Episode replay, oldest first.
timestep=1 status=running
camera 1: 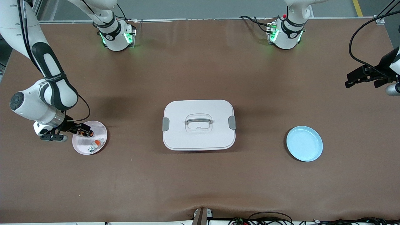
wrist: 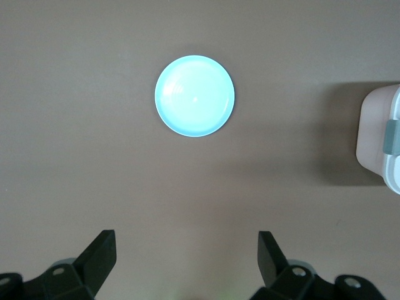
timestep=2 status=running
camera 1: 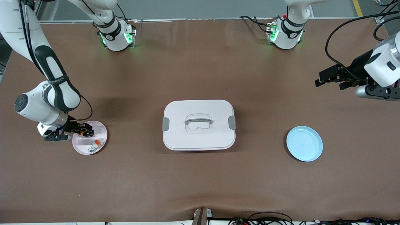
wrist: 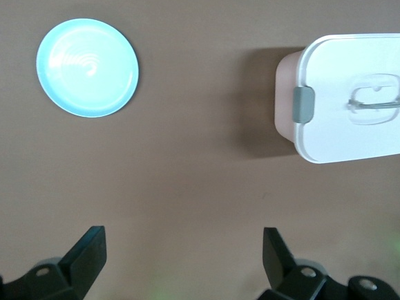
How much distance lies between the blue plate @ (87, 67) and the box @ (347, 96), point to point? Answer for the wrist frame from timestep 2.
19.8 in or so.
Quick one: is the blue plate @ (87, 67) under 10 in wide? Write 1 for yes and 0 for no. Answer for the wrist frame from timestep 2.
1
